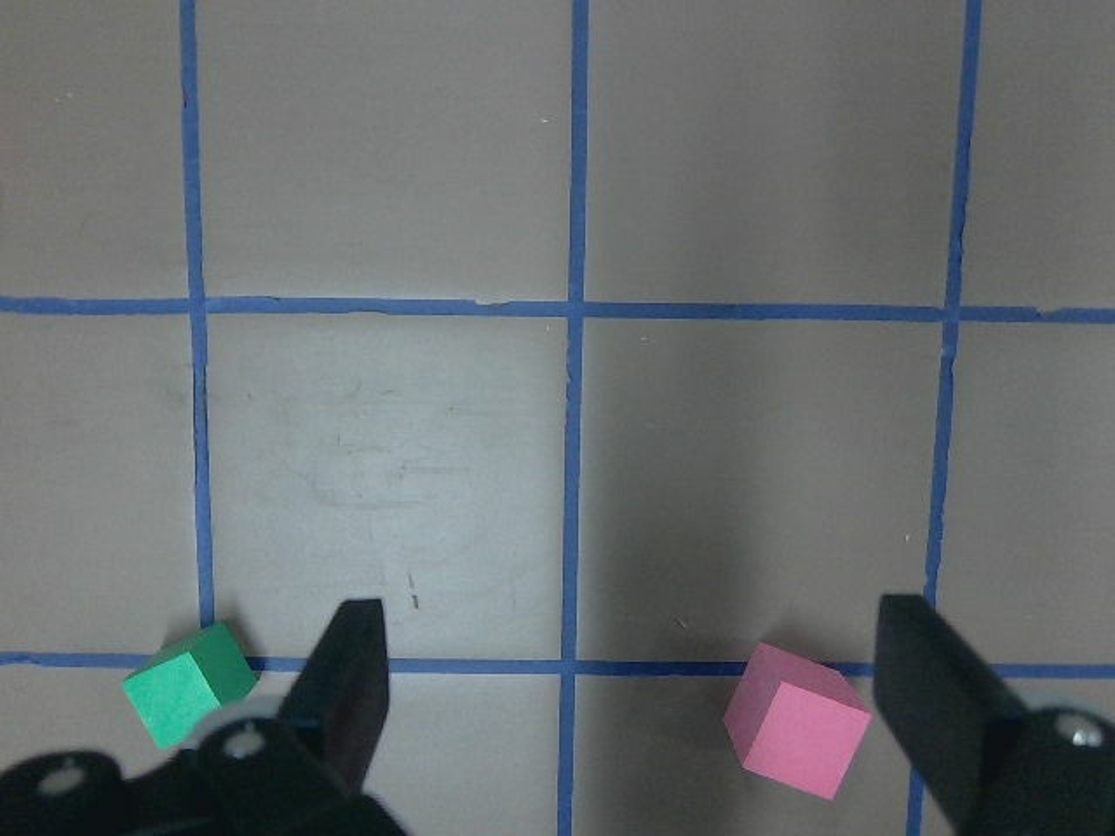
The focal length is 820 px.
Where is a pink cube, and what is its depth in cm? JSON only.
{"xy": [797, 718], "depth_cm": 48.0}
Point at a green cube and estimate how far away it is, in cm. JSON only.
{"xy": [189, 685], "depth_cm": 48.4}
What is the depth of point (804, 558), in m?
0.533
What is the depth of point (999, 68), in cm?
49.7
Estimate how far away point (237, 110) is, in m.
0.496
